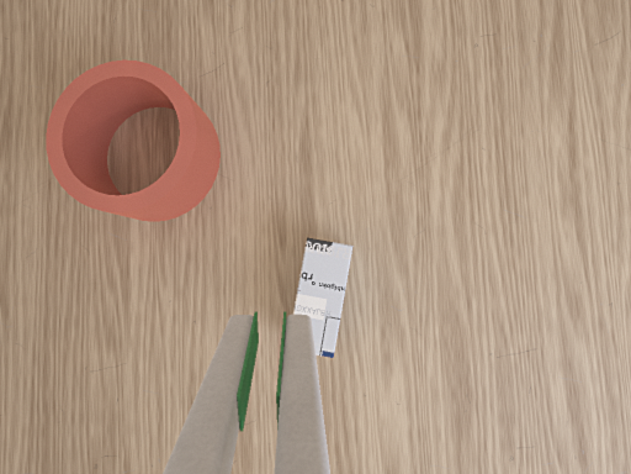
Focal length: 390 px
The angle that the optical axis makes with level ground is 84 degrees.
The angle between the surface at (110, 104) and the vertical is 0 degrees.
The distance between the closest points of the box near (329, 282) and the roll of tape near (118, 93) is 8.4 centimetres.
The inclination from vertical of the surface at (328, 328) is 90 degrees.
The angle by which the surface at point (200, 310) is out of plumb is 90 degrees.
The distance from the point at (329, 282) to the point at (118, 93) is 19.1 centimetres.
